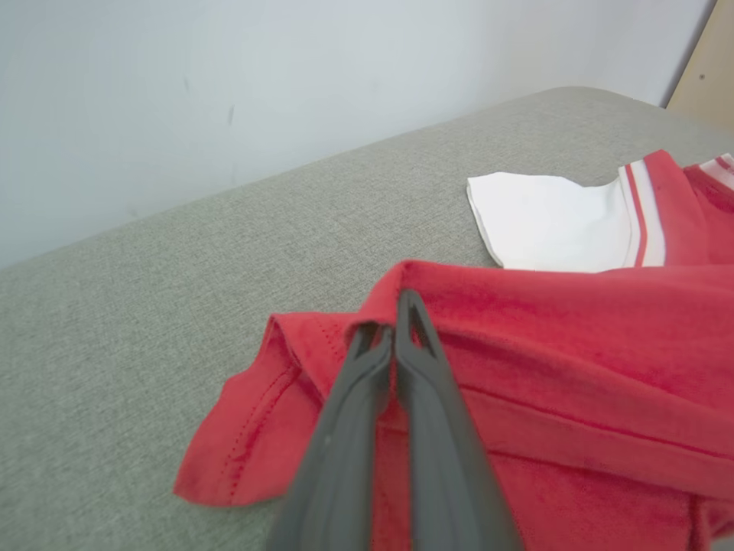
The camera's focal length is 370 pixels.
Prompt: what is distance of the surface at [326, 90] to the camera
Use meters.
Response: approximately 0.424 m

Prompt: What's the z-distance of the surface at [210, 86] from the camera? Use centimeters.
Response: approximately 35.6 cm

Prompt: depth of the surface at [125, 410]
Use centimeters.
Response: approximately 14.0 cm

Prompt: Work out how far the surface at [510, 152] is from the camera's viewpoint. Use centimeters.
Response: approximately 34.3 cm

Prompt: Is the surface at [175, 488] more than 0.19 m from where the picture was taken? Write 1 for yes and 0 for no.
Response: 0

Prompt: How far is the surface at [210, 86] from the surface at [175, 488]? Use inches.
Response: approximately 14.0 in

